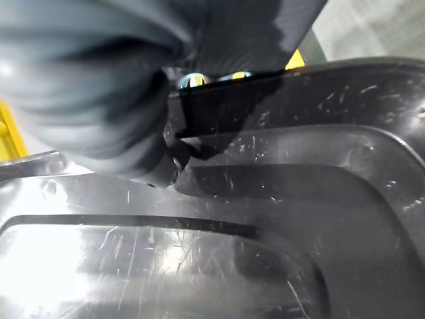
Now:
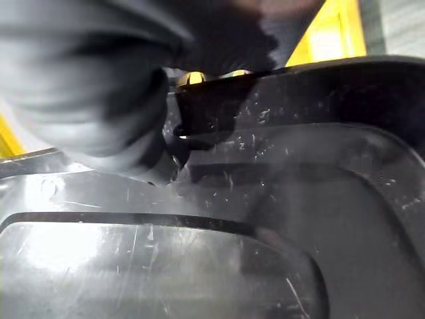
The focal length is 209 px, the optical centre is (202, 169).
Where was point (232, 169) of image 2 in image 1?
moved
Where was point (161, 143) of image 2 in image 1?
on the gripper
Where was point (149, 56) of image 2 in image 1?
on the gripper
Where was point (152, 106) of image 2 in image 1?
on the gripper
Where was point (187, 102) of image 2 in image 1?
on the gripper
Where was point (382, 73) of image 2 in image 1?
on the gripper
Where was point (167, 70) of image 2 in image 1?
on the gripper
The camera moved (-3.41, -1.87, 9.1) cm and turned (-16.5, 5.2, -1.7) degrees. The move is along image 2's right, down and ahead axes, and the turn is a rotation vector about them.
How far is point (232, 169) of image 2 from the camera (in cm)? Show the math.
Match in image 1: it moved, so can't triangulate
Depth ≈ 12.2 cm
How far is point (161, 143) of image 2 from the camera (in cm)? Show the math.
Match in image 1: it moves with the camera, so can't triangulate
Depth ≈ 7.8 cm
